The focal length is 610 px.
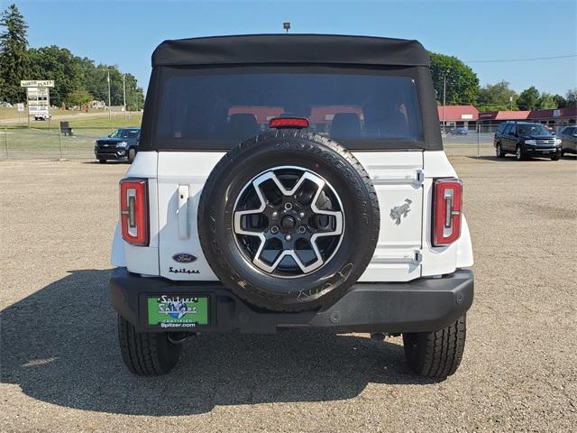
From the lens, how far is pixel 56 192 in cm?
1508

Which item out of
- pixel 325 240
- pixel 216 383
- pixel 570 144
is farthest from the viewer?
pixel 570 144

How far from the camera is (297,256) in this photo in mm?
3119

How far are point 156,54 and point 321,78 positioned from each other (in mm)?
959

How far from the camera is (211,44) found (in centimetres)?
352

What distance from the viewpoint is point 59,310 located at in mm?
5508

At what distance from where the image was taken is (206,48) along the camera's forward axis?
11.6 ft

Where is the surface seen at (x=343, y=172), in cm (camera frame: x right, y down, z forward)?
(28, -22, 306)

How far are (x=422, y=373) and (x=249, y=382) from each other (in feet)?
3.64

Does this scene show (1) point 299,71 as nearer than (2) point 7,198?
Yes

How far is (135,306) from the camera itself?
3.38m

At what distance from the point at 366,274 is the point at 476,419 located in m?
1.00

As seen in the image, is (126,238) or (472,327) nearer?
(126,238)

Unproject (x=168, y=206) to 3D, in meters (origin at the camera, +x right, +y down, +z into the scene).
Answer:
(-0.67, -0.06, 3.41)

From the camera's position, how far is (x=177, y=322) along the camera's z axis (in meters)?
3.36

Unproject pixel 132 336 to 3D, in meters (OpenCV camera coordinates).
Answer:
(-0.97, 0.74, 3.80)

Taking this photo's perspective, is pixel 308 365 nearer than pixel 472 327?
Yes

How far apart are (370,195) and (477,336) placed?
227 cm

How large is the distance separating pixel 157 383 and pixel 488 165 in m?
22.8

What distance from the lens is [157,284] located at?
134 inches

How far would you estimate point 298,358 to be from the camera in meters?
4.35

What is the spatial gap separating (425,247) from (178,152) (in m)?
1.49

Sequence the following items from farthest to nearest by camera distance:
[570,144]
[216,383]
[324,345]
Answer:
[570,144]
[324,345]
[216,383]
